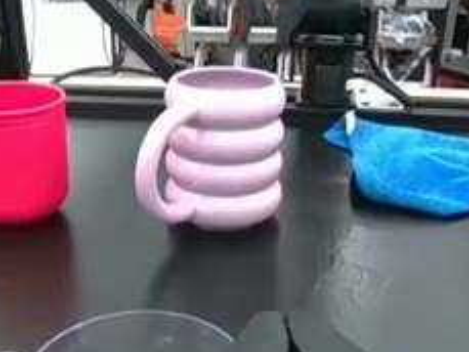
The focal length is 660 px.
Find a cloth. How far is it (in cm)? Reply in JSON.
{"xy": [433, 172], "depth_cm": 54.7}
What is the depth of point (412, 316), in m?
0.390
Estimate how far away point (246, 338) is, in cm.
9.2
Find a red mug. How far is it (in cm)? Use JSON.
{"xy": [5, 115], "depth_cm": 45.1}
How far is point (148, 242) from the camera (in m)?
0.476
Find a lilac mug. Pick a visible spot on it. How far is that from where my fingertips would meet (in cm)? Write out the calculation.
Where the fingertips would meet: at (280, 334), depth ~ 10.9 cm
Lilac mug: at (216, 132), depth ~ 45.3 cm
Ahead = object depth - fingertip depth = 45.3 - 10.9 = 34.4 cm
Right of the fingertips ~ -1.1 cm
Down from the fingertips ~ -8.0 cm
Distance = sqrt(ahead**2 + right**2 + down**2) = sqrt(34.4**2 + (-1.1)**2 + (-8.0)**2) = 35.3 cm
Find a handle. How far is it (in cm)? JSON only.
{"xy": [175, 211], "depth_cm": 45.7}
